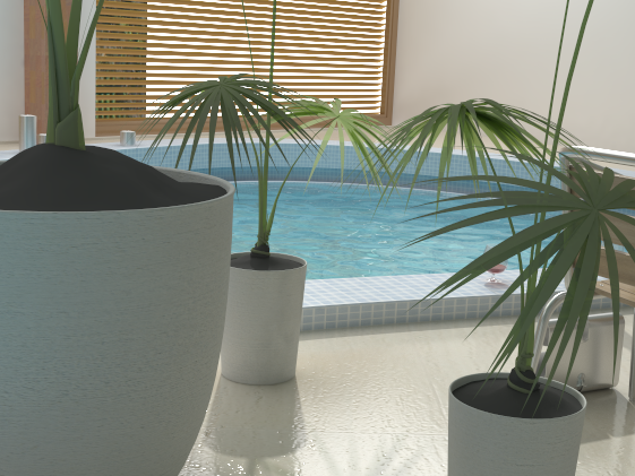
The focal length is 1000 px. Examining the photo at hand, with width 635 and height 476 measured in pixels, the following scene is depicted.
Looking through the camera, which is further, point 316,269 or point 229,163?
point 229,163

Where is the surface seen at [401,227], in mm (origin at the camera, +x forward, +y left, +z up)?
(6679, -560, 68)

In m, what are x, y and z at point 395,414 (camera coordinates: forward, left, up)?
(2.58, -0.20, -0.45)

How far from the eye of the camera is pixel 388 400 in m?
2.68

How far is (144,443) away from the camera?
5.86 feet

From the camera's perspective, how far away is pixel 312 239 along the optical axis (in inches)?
242

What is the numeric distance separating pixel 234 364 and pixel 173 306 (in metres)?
1.04

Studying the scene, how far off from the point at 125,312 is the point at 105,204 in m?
0.19

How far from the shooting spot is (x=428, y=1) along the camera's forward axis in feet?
37.3

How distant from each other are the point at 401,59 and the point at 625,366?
902 cm

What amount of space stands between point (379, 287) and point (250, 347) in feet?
3.12

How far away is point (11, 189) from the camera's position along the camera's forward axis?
1.75 metres

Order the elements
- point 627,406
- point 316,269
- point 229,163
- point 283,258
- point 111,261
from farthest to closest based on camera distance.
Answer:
1. point 229,163
2. point 316,269
3. point 283,258
4. point 627,406
5. point 111,261

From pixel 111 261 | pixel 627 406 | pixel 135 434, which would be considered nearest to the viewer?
pixel 111 261

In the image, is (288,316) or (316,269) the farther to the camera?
(316,269)

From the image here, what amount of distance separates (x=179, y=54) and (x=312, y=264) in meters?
4.93

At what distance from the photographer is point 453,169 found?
832 cm

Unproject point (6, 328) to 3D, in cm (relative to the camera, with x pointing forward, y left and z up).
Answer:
(163, 50, -14)

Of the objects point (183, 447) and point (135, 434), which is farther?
point (183, 447)

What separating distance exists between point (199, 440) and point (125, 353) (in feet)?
2.38

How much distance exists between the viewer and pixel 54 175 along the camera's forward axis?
1.77 metres

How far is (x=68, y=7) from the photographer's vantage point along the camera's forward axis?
7.94 m

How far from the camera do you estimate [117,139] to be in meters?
8.81
